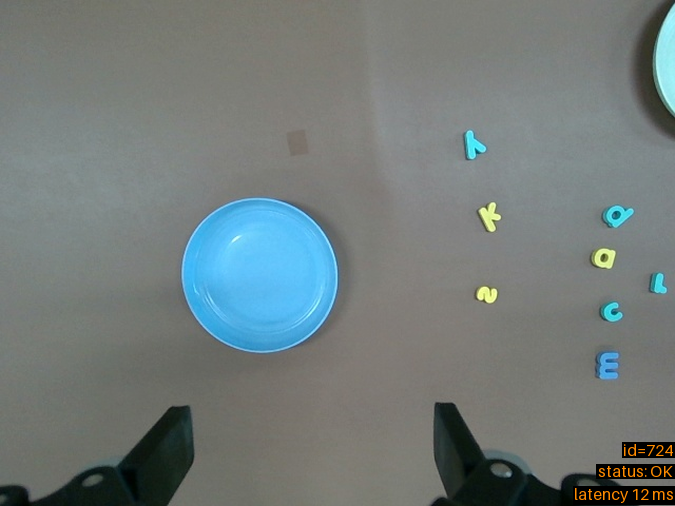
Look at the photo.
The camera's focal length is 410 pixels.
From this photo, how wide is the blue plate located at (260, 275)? Just about 19.7 centimeters.
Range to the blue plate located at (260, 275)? Somewhere near 53.3 centimeters.
